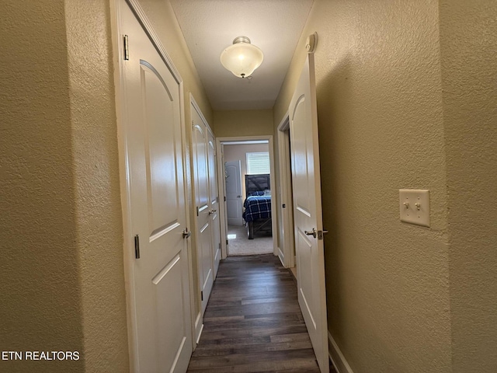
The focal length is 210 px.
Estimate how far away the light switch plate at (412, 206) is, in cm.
70.0
